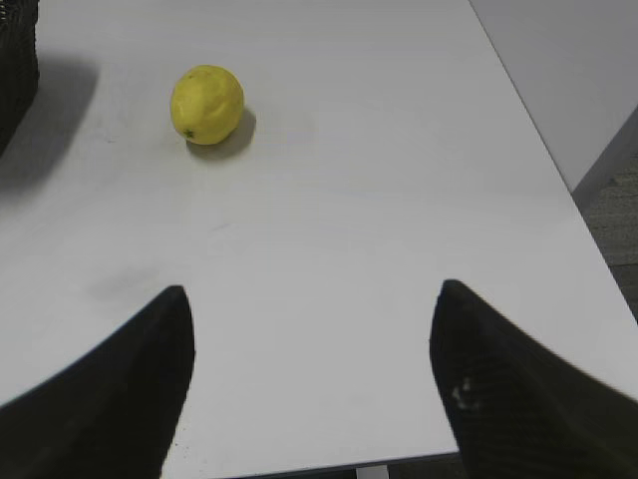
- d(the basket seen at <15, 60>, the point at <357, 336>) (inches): 13.7
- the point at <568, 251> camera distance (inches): 14.4
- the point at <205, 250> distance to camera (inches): 14.4
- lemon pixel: <206, 103>
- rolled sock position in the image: not in the image
